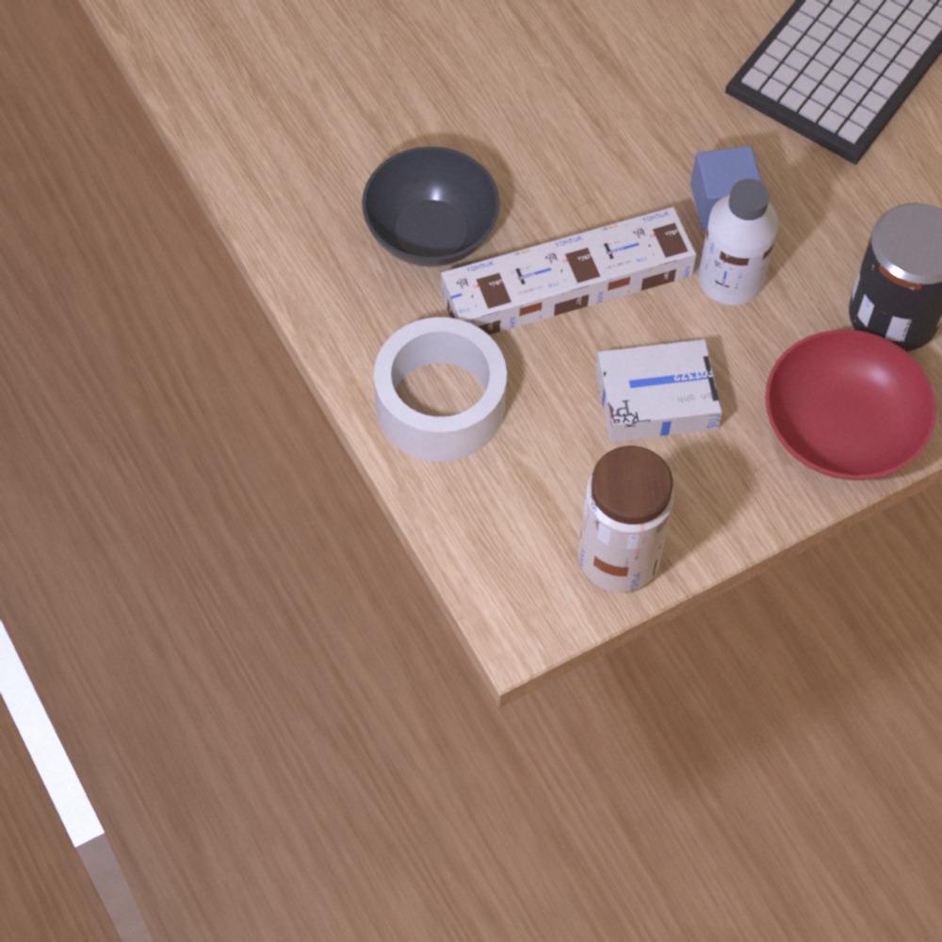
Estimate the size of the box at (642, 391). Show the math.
Physical size ≈ 9.0 cm
Edges: (601, 397), (715, 383)
Size in the image = sqrt((715 - 601)^2 + (397 - 383)^2) = 115 px
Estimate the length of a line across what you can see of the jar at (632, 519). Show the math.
Physical size ≈ 6.0 cm
Edges: (584, 511), (667, 525)
Size in the image = sqrt((667 - 584)^2 + (525 - 511)^2) = 84 px
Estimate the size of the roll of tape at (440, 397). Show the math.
Physical size ≈ 11.2 cm
Edges: (440, 317), (440, 461)
Size in the image = 461 - 317 = 144 px
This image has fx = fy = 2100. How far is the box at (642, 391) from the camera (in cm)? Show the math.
Distance = focal length * physical size / size in the image = 2100 * 9.0 / 115 = 164.3 cm
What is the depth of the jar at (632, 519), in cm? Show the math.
Distance = focal length * physical size / size in the image = 2100 * 6.0 / 84 = 150.0 cm
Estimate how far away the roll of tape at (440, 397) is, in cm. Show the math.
Distance = focal length * physical size / size in the image = 2100 * 11.2 / 144 = 163.3 cm
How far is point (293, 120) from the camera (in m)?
1.784
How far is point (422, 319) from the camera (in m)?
1.637
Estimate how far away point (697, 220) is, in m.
1.742
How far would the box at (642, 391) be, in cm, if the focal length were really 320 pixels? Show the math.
Distance = focal length * physical size / size in the image = 320 * 9.0 / 115 = 25.0 cm
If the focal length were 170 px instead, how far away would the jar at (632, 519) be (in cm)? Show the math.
Distance = focal length * physical size / size in the image = 170 * 6.0 / 84 = 12.1 cm
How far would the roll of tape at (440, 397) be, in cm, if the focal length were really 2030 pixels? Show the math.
Distance = focal length * physical size / size in the image = 2030 * 11.2 / 144 = 157.9 cm
